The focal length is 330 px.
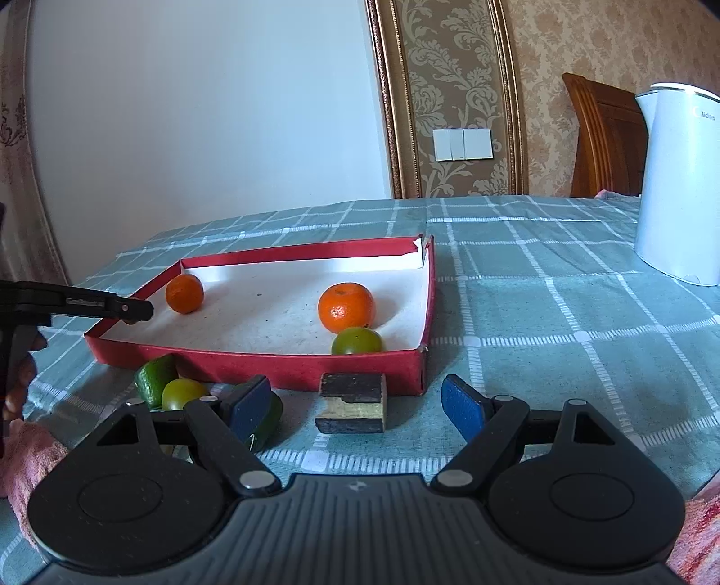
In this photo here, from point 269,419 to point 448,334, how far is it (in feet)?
0.478

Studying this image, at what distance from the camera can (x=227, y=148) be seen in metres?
0.859

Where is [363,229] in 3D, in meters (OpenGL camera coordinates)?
(0.011, 0.107, -0.507)

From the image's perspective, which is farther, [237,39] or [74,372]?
[237,39]

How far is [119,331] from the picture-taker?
0.298 m

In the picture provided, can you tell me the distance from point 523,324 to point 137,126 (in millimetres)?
1133

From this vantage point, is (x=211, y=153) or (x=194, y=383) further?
(x=211, y=153)

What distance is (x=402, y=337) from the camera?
0.251m

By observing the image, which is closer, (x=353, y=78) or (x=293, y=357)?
(x=293, y=357)

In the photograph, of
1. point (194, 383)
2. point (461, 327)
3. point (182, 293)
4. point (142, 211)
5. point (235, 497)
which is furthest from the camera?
point (142, 211)

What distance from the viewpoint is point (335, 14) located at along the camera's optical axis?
2.307ft

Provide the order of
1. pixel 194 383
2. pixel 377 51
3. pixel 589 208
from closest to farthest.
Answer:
pixel 194 383
pixel 589 208
pixel 377 51

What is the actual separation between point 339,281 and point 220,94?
81.3 cm

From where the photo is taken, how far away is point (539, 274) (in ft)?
1.024

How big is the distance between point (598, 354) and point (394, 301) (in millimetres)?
180

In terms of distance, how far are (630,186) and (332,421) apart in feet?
4.060

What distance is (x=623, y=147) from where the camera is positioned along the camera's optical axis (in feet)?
2.561

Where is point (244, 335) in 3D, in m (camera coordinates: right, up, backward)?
(-0.098, -0.031, -0.281)

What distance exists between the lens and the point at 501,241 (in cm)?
40.6

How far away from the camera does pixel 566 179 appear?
0.937m

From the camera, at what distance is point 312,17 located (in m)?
0.703

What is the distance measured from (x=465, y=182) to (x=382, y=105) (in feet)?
1.028

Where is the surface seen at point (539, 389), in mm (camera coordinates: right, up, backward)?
(114, -56, -183)
